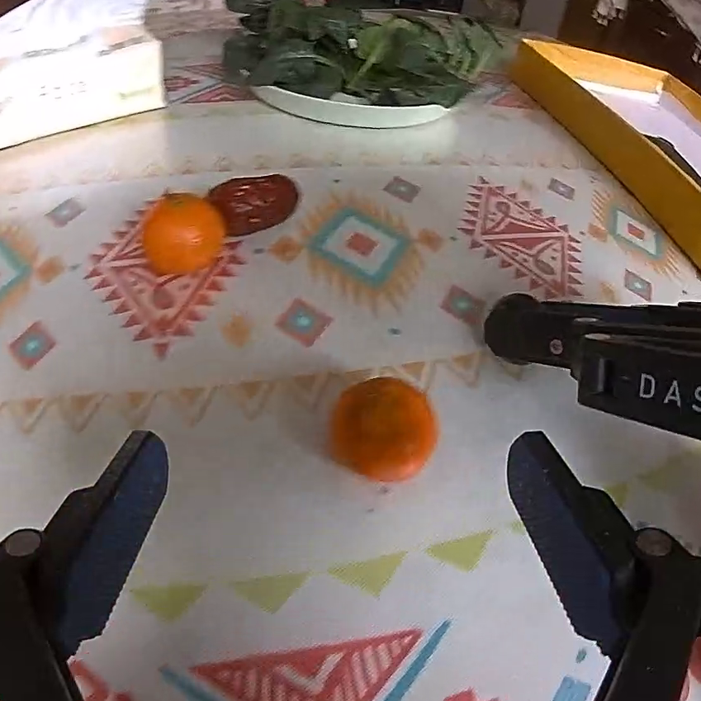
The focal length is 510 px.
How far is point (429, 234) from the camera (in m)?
0.255
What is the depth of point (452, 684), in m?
0.114
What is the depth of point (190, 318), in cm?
20.0
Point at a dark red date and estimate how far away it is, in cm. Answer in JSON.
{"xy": [253, 204], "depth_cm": 22.5}
